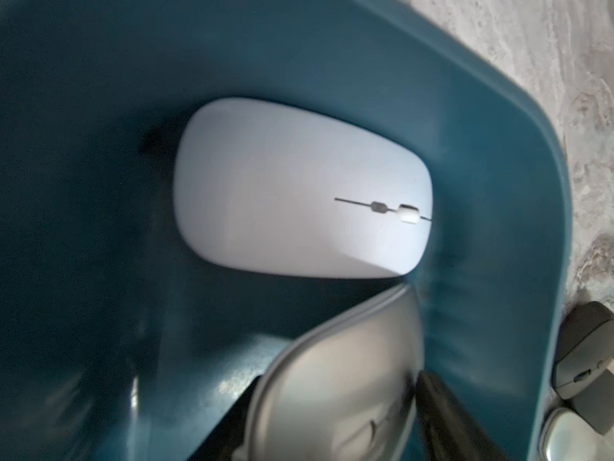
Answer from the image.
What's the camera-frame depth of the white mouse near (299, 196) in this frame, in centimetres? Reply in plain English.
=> Along the camera's viewing axis, the white mouse near (299, 196) is 9.1 cm out.
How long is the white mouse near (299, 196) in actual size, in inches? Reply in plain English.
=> Taking its longest dimension, the white mouse near (299, 196) measures about 4.1 in.
